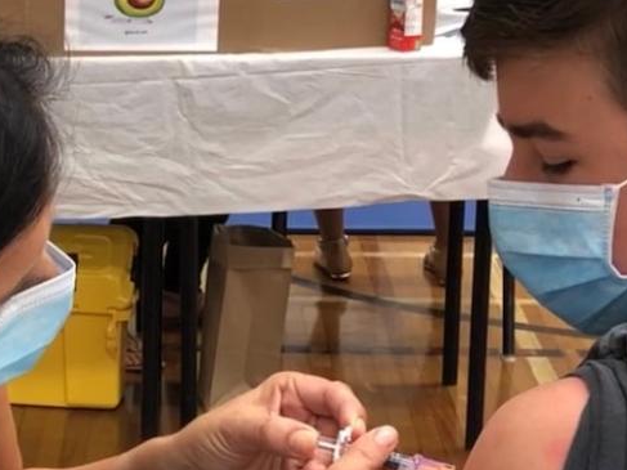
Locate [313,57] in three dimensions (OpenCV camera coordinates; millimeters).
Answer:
(-1, -342, 2725)

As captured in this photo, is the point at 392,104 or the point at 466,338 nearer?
the point at 392,104

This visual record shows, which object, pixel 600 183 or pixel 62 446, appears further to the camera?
pixel 62 446

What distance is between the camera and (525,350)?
11.6 feet

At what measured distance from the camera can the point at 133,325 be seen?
11.1 ft

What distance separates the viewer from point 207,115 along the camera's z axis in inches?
107

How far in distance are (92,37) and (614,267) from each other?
170 centimetres

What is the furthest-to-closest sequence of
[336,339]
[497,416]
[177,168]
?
1. [336,339]
2. [177,168]
3. [497,416]

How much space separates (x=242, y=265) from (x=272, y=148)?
359 millimetres

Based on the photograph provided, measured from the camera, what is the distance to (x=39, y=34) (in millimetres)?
2643

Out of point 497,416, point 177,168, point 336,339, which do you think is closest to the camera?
point 497,416

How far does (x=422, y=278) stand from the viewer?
4.06 m

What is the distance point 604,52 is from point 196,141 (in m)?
1.68

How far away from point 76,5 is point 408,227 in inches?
78.2

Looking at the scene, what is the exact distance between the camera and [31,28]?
2.65 metres

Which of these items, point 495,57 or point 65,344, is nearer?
point 495,57

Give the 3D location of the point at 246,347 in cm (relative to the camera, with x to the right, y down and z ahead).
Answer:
(-15, 25, 309)

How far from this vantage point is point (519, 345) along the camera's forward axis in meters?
3.56

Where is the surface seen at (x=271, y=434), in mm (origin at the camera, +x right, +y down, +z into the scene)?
(-39, 183, 1273)

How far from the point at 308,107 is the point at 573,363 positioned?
3.51ft

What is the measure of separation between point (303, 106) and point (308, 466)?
5.20ft

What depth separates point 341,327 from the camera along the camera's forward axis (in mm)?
3650

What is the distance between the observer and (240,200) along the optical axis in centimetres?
276
